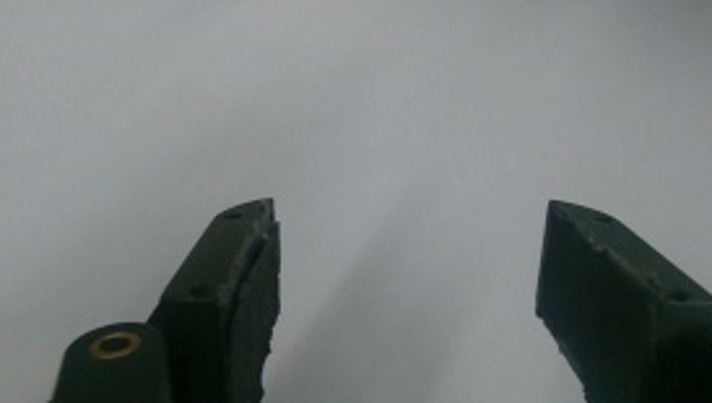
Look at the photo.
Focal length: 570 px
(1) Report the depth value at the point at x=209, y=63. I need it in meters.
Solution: The camera is 0.210 meters from the point at x=209, y=63.
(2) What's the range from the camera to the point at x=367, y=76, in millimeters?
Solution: 217 millimeters from the camera.
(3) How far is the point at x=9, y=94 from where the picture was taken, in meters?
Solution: Estimated at 0.194 meters.
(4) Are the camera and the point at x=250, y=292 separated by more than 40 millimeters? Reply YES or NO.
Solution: YES.
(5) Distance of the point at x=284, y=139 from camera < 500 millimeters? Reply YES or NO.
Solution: YES.
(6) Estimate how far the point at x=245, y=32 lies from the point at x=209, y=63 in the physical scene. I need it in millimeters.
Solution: ~21 millimeters
